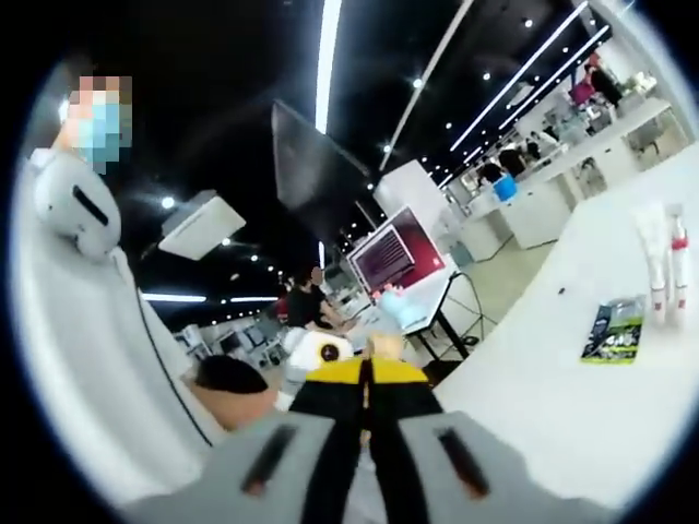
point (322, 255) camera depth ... 509.0 centimeters
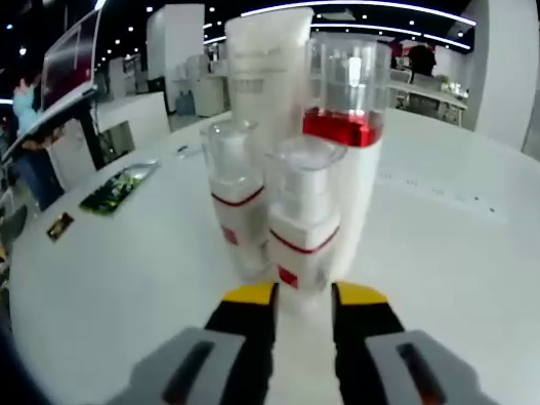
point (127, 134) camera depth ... 159.0 centimeters
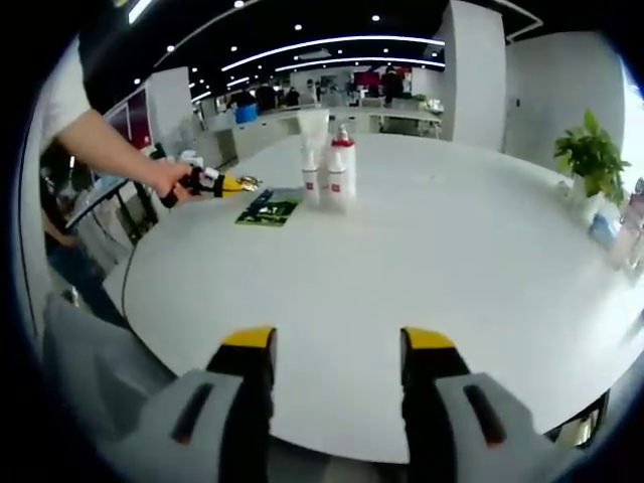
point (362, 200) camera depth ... 42.8 centimeters
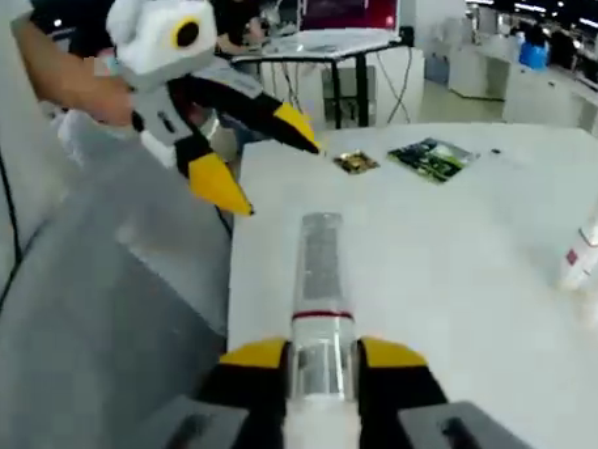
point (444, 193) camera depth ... 36.3 centimeters
